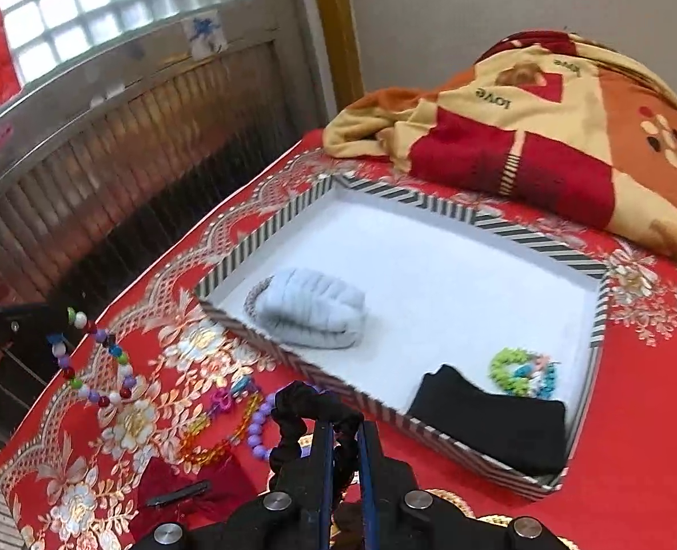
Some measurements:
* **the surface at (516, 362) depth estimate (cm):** 24.3
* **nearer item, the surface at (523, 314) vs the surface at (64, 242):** surface at (523, 314)
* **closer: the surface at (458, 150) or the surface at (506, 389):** surface at (506, 389)
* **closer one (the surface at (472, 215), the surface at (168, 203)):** surface at (472, 215)
